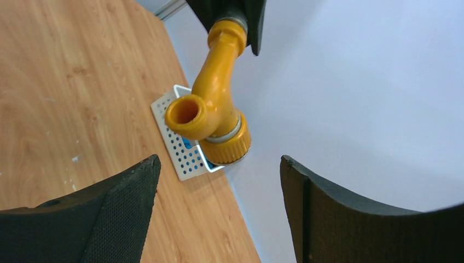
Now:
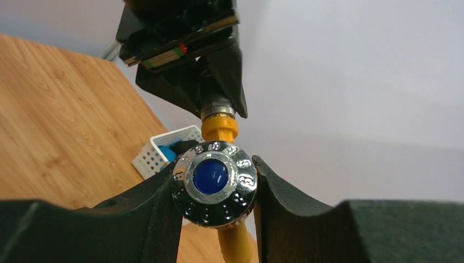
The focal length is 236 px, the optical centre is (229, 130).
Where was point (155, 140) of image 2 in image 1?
[178, 88]
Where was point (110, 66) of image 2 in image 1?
[158, 22]
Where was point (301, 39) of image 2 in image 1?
[351, 38]
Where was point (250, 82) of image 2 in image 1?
[286, 70]
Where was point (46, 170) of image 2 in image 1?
[71, 73]
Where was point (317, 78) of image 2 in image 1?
[357, 81]
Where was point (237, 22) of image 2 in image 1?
moved
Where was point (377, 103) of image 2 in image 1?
[417, 123]
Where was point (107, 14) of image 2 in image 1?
out of view
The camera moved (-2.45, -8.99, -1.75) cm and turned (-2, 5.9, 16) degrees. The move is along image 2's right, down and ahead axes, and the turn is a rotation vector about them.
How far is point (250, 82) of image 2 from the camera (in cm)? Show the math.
In image 1: (286, 70)
Lens distortion: small
Corrected for the turn = (286, 70) rotated by (2, -5.9, -16) degrees = (242, 52)
Shift in y = 52 - 82 = -30 px
Pixels from centre = 52 - 130 = -78 px
Depth = (focal length · move down - pixels from centre · move ahead) / shift = (236 · (-8.99) - (-78) · (-1.75)) / (-30) = (-2121.64 - 136.5) / (-30) = -2258.14 / (-30) = 75.3 cm
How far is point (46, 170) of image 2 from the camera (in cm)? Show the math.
In image 1: (71, 73)
Lens distortion: small
Corrected for the turn = (71, 73) rotated by (2, -5.9, -16) degrees = (20, 113)
Shift in y = 113 - 170 = -57 px
Pixels from centre = 113 - 130 = -17 px
Depth = (focal length · move down - pixels from centre · move ahead) / shift = (236 · (-8.99) - (-17) · (-1.75)) / (-57) = (-2121.64 - 29.75) / (-57) = -2151.39 / (-57) = 37.7 cm
